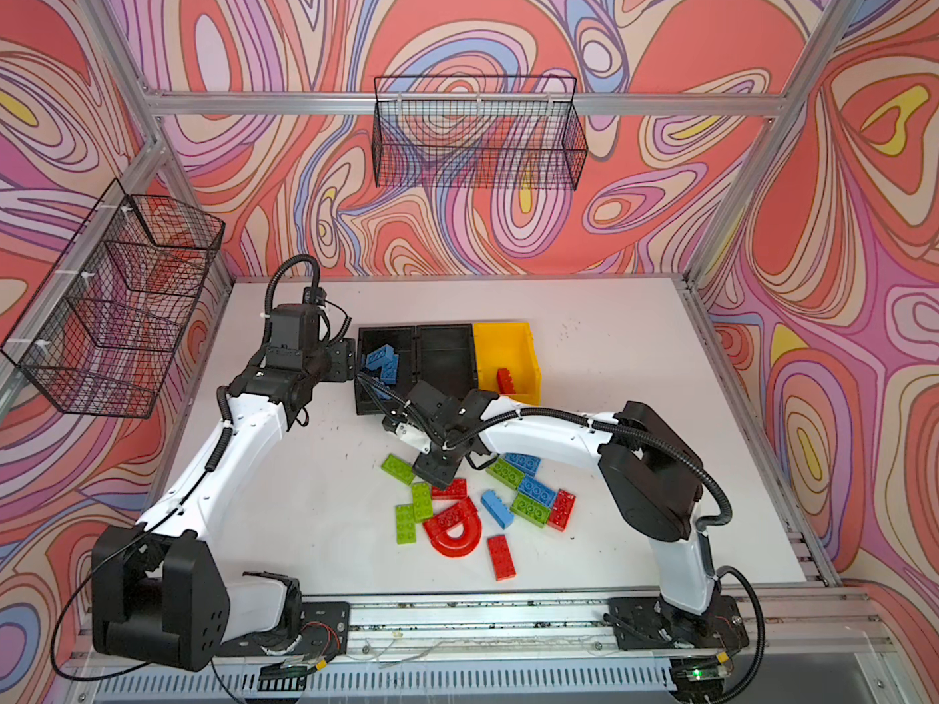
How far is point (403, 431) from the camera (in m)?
0.817
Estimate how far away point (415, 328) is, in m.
1.047
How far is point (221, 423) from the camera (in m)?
0.528
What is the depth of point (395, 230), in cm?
117.7
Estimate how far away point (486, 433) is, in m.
0.624
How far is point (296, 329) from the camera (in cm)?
62.7
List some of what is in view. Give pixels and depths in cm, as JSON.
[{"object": "red lego brick right inner", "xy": [563, 502], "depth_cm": 86.2}, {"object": "blue lego brick", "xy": [541, 493], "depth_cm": 86.6}, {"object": "red lego brick", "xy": [503, 569], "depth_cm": 79.3}, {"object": "green lego brick", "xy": [528, 509], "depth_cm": 85.1}, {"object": "blue lego brick beside arch", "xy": [497, 507], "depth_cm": 84.6}, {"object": "red lego arch piece", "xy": [464, 511], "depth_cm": 84.8}]
